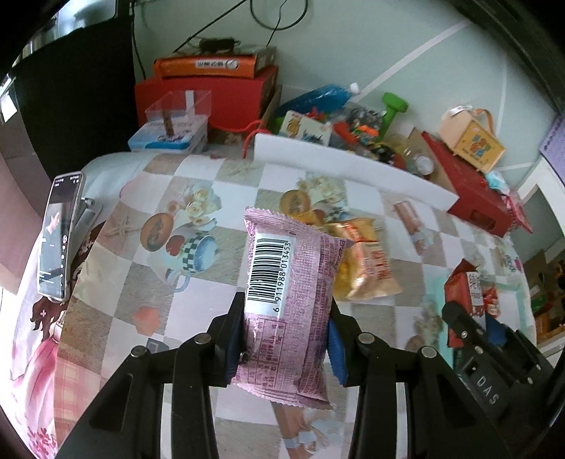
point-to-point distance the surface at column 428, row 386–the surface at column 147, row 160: 40.2 cm
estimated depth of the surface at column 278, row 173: 29.6 cm
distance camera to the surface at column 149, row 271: 19.9 cm
